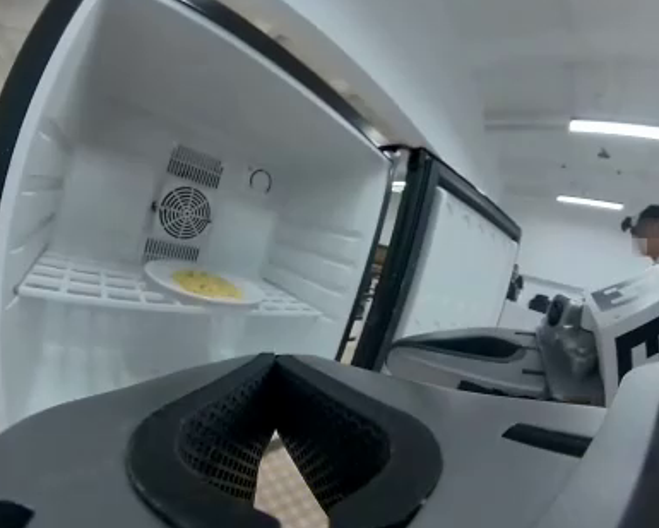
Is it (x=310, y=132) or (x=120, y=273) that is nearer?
(x=120, y=273)

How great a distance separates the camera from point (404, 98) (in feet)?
5.834

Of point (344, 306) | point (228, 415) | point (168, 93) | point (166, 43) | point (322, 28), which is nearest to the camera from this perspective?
point (228, 415)

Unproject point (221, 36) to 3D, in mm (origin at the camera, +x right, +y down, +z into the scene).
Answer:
(-73, -172, 139)

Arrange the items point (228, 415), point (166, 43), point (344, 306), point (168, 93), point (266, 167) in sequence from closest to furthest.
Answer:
point (228, 415)
point (166, 43)
point (168, 93)
point (344, 306)
point (266, 167)

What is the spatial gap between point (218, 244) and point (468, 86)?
3.702m

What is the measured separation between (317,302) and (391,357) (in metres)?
0.219

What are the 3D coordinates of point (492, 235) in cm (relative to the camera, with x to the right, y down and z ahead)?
(31.6, -4.6, 48.2)

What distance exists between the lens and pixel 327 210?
0.401m

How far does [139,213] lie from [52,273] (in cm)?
16.5

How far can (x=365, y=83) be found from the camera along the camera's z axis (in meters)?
1.511

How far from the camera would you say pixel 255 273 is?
47.3 centimetres

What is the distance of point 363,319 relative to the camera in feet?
1.245

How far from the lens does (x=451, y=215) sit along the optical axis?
15.13 inches

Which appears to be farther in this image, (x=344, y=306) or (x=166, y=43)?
(x=344, y=306)

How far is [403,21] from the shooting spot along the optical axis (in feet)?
5.181

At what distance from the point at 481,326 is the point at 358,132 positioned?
473mm

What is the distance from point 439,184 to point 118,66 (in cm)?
41.4

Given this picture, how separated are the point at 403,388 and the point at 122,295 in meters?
0.228

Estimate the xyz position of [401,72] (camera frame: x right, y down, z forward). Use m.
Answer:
(0.621, -1.421, 1.693)

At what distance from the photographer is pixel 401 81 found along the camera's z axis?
67.25 inches

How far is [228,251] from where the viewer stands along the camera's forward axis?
0.421 m
